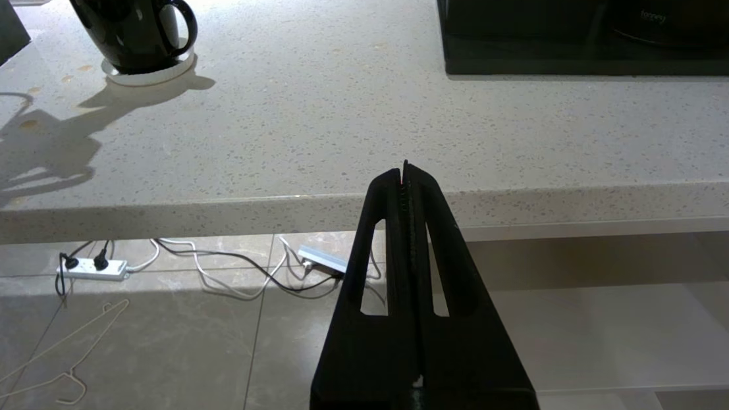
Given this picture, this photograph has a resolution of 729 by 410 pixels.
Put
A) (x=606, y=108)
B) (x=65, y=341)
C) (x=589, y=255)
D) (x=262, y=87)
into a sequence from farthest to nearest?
(x=65, y=341)
(x=589, y=255)
(x=262, y=87)
(x=606, y=108)

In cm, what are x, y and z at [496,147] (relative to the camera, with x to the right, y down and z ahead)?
(10.7, -4.7, 34.1)

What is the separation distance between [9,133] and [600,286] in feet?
2.715

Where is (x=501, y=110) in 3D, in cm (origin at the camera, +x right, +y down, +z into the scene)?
(12.4, -8.6, 38.1)

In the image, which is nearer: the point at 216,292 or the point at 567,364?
the point at 567,364

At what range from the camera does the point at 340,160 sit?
0.337 meters

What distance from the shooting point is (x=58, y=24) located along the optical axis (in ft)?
1.934

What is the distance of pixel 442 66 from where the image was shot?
0.446 m

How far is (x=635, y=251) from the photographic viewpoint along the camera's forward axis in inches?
29.07

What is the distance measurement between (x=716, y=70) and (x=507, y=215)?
29.5cm

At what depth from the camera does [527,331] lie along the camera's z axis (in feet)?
2.169

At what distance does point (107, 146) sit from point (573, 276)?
0.710 metres

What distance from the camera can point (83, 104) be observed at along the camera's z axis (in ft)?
1.385

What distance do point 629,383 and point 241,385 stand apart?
32.56 inches

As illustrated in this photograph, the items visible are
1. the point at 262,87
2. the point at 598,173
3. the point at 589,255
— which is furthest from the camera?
the point at 589,255

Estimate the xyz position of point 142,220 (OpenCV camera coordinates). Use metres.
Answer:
(-0.160, 0.011, 0.303)

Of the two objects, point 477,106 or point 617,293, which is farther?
point 617,293

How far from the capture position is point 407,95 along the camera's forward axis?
405mm

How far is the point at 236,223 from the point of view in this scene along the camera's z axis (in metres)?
0.304

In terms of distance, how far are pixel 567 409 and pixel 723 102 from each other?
46.0 centimetres

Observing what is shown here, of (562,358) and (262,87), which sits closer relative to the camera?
(262,87)

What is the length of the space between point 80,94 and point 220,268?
0.931 metres

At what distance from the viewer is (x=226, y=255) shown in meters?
1.347
